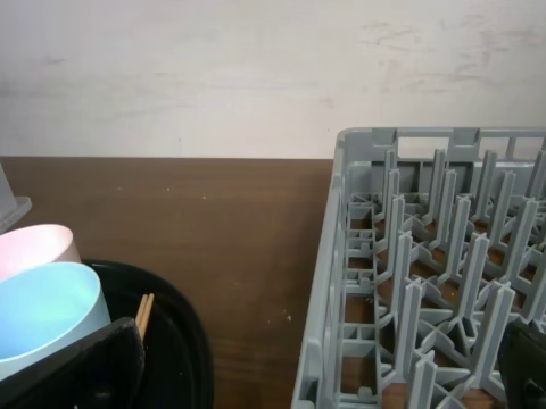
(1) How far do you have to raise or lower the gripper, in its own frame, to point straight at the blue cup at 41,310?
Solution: down 10.3 cm
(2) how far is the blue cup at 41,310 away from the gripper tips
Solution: approximately 25.1 cm
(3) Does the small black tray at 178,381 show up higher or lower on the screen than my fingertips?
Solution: lower
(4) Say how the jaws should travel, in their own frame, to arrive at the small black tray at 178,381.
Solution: left 10.2 cm / down 16.0 cm / forward 11.9 cm
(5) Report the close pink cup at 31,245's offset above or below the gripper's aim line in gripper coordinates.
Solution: down 8.7 cm
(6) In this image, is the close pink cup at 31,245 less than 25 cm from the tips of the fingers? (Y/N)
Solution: N
